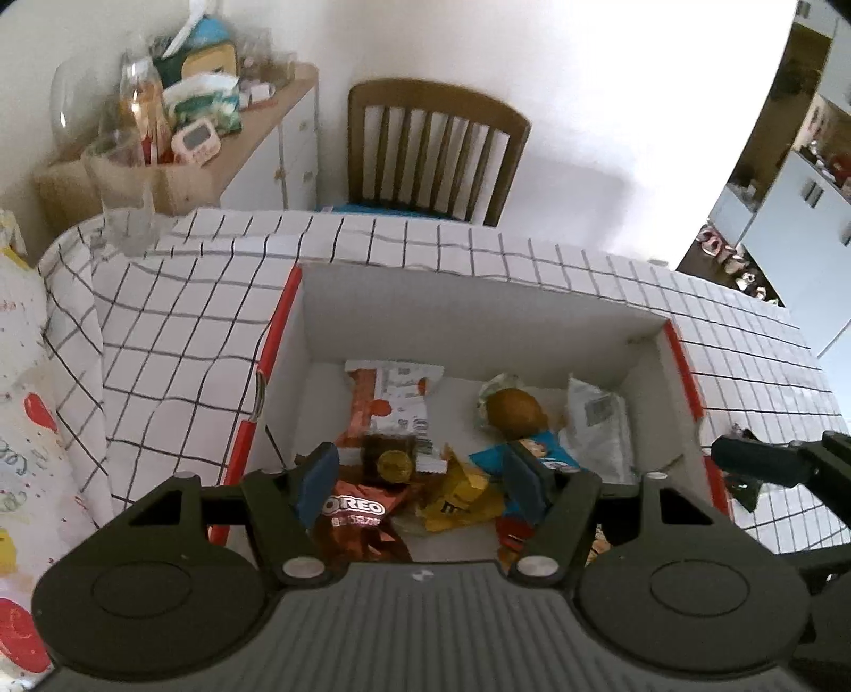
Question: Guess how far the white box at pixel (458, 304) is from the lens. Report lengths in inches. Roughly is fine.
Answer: about 10 in

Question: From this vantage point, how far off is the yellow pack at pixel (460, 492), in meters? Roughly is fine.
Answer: about 0.23 m

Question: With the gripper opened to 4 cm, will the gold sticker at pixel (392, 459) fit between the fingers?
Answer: yes

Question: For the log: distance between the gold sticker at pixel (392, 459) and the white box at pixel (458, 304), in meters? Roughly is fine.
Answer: about 0.11 m

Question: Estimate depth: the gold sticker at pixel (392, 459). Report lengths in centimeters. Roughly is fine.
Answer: about 22 cm

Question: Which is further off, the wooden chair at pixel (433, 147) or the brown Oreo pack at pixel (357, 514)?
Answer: the wooden chair

